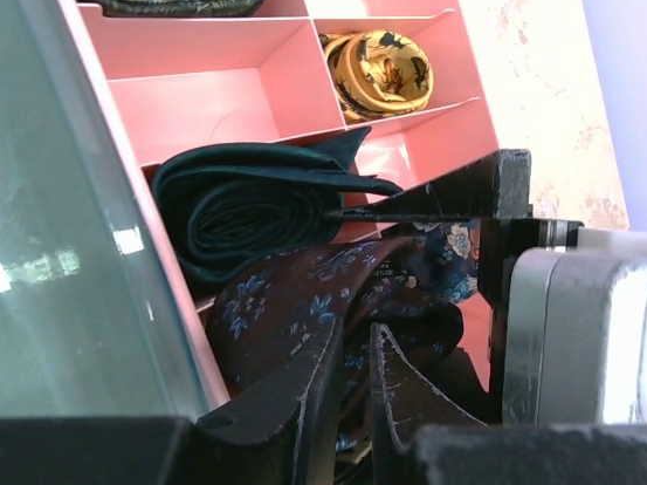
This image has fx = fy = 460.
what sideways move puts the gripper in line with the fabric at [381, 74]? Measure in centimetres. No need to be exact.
right 1 centimeter
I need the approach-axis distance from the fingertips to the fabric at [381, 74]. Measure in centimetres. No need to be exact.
18 centimeters
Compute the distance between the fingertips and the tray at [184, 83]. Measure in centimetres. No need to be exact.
19 centimeters
